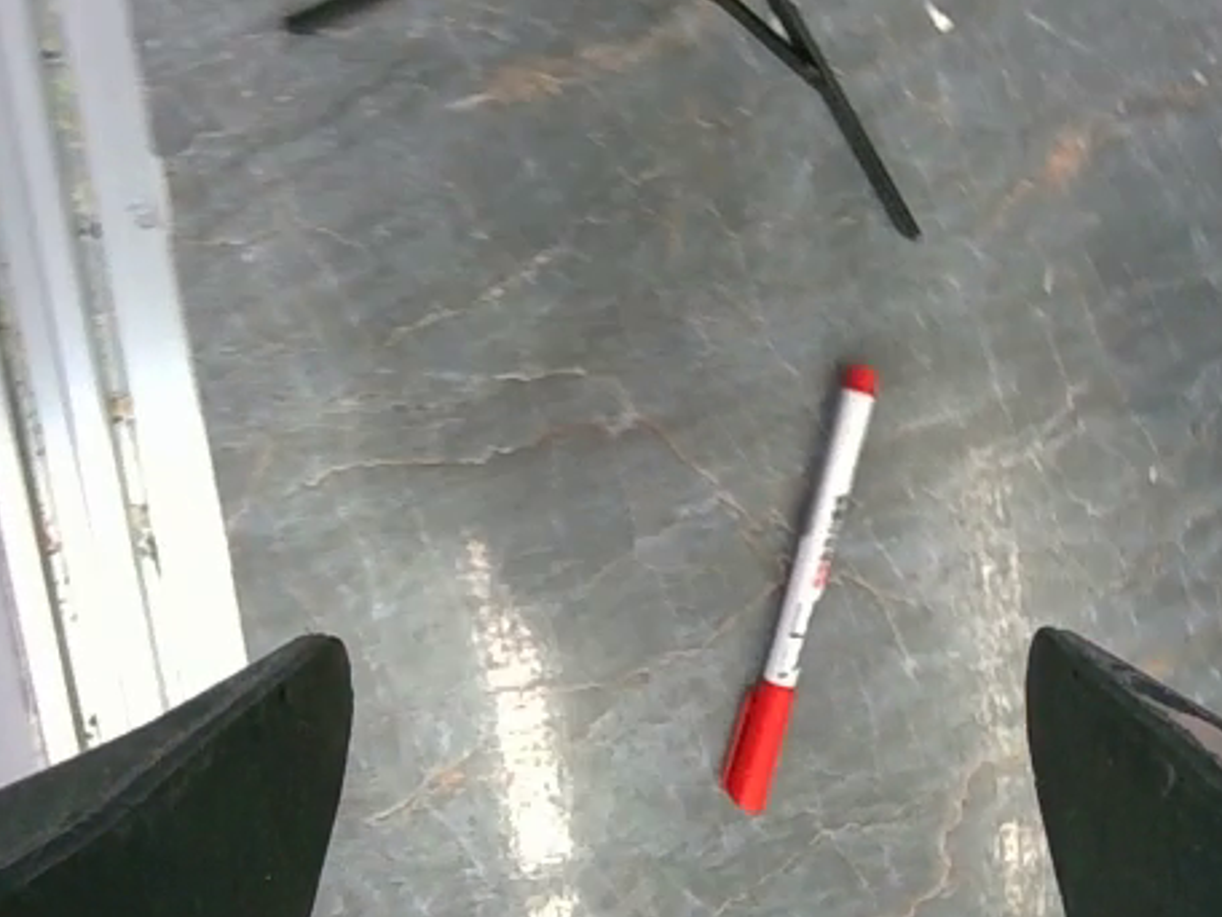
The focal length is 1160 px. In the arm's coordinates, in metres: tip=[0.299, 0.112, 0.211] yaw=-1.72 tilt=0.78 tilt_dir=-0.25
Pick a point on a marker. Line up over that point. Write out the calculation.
Marker: pixel (805, 577)
Where the gripper would land: (622, 499)
Gap right in the picture ≈ 0.055 m
Gap up in the picture ≈ -0.024 m
Picture right, in the arm's axes = (cos(yaw), sin(yaw)) = (cos(-1.72), sin(-1.72)) = (-0.149, -0.989)
Picture up, in the arm's axes = (-sin(yaw), cos(yaw)) = (0.989, -0.149)
Move = gap right · picture right + gap up · picture up = 0.055 · (-0.149, -0.989) + (-0.024) · (0.989, -0.149) = (-0.032, -0.051) m
Goal = tip + move = (0.299, 0.112) + (-0.032, -0.051) = (0.267, 0.061) m
Length of the move = √((-0.032)² + (-0.051)²) = 0.060 m
Lined up to begin with (within 0.02 m)? 0.060 ≥ 0.02, so no
